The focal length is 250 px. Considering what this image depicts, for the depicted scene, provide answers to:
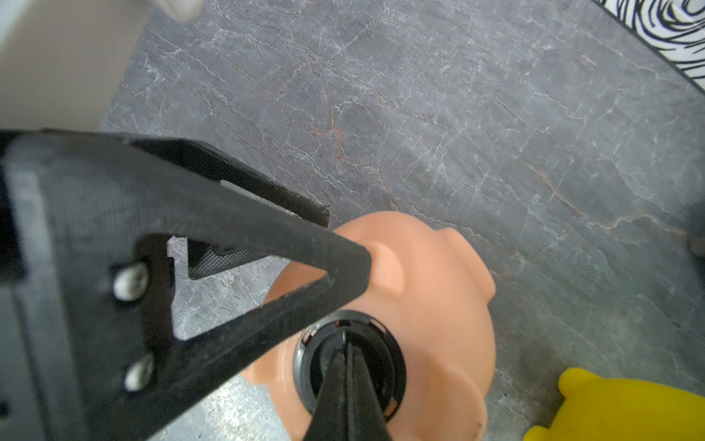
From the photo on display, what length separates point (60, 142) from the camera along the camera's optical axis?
0.04 meters

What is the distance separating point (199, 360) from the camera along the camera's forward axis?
64 millimetres

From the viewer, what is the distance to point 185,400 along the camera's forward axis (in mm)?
62

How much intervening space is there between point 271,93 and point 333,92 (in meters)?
0.06

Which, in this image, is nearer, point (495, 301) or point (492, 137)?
point (495, 301)

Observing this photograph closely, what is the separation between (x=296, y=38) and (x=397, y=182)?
6.58 inches

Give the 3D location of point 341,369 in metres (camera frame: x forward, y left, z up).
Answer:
(0.079, 0.001, -0.045)

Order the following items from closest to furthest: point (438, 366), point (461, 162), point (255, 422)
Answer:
point (438, 366), point (255, 422), point (461, 162)

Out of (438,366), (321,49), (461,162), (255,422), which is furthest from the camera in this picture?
(321,49)

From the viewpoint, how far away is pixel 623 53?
0.773ft

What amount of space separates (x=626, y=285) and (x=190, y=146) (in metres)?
0.31

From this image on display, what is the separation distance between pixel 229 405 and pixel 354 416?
6.35 inches

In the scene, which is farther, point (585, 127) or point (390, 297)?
point (585, 127)

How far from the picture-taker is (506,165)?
213 millimetres

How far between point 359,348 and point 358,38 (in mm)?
259

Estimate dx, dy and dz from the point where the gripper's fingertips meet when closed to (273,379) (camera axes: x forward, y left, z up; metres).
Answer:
(0.002, 0.029, -0.008)

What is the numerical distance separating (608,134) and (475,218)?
0.14 meters

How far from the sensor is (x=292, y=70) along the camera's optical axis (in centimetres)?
23.4

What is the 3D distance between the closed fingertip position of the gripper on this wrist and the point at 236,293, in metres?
0.13

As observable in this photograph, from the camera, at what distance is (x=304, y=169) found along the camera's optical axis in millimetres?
214

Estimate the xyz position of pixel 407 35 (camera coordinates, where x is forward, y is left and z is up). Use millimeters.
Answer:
(242, -62, 168)

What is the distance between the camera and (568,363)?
0.18 m

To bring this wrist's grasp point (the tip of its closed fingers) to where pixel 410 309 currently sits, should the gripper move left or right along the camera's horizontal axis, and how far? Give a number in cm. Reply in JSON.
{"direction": "right", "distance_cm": 2.3}

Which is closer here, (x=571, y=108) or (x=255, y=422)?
(x=255, y=422)

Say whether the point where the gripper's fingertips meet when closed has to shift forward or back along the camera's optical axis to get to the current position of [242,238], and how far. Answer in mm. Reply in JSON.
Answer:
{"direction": "back", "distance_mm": 35}

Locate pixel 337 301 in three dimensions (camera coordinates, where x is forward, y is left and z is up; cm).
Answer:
(8.2, 0.2, -2.5)

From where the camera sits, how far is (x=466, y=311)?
0.10 metres
